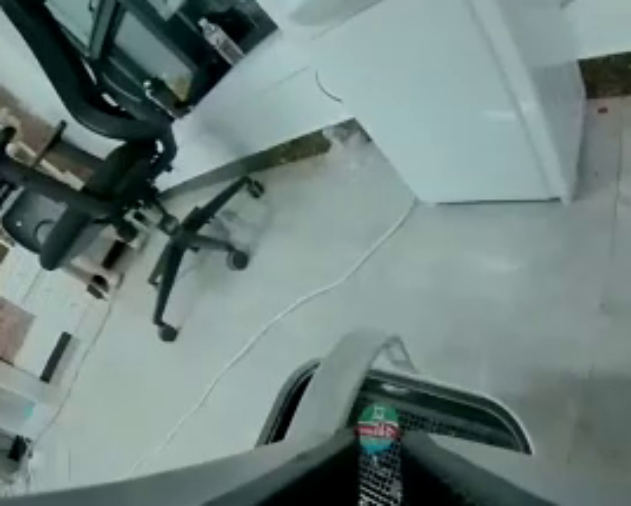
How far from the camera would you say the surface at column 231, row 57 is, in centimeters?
140.3 centimeters.
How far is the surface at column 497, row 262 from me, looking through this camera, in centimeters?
52.4 centimeters.
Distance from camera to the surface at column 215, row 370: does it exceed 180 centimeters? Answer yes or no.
No.
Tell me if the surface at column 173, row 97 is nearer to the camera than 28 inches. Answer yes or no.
No.
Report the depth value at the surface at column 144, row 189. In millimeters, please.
1176 millimeters.
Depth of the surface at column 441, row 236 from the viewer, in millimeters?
642 millimeters.
